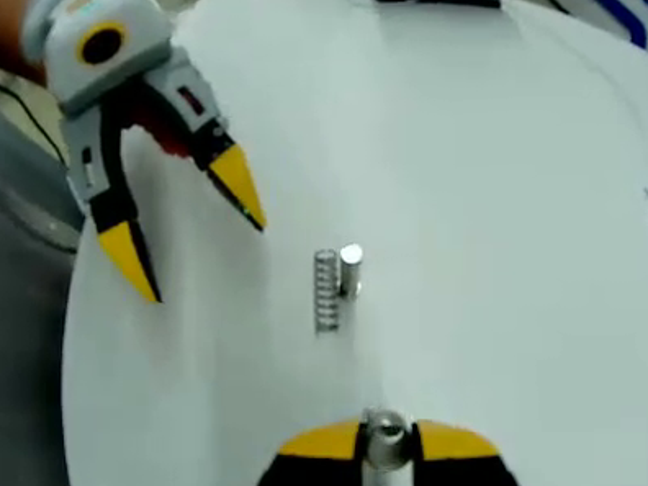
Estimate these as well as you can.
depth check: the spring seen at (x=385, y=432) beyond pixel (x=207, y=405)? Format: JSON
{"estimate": false}
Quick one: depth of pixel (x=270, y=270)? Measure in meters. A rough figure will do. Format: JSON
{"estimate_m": 0.24}
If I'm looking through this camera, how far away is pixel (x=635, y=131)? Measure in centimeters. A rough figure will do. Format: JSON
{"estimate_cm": 31}
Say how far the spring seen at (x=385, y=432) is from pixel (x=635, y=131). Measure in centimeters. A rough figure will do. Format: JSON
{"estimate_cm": 51}
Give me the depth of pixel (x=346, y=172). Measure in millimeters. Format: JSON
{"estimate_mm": 271}
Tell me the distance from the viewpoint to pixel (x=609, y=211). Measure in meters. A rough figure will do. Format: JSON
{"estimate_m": 0.25}
